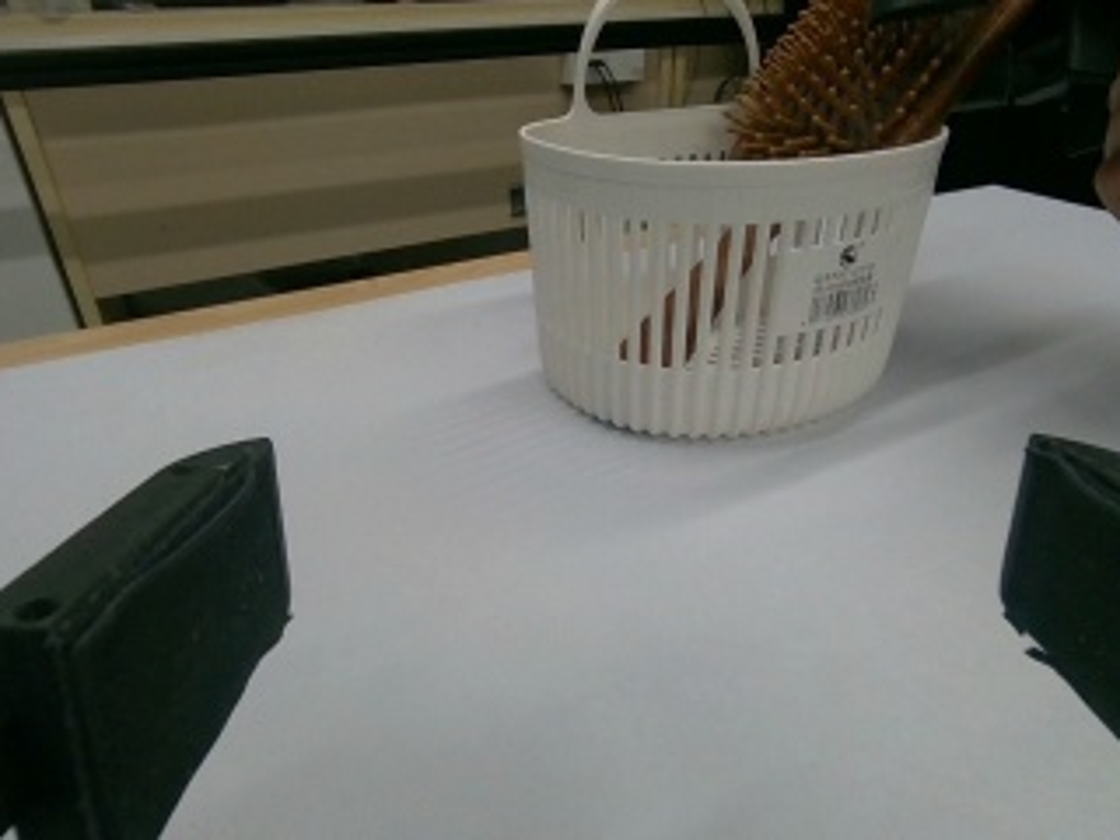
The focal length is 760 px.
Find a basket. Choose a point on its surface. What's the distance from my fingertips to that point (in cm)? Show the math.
Where the fingertips would meet: pixel (625, 471), depth ≈ 11.4 cm
Basket: pixel (722, 267), depth ≈ 24.5 cm
Ahead = object depth - fingertip depth = 24.5 - 11.4 = 13.1 cm
Right of the fingertips ≈ 4.2 cm
Down from the fingertips ≈ -5.7 cm
Distance = sqrt(ahead^2 + right^2 + down^2) = sqrt(13.1^2 + 4.2^2 + (-5.7)^2) = 14.9 cm
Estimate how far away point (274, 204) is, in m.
1.338
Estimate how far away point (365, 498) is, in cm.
25.7
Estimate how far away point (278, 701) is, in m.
0.184
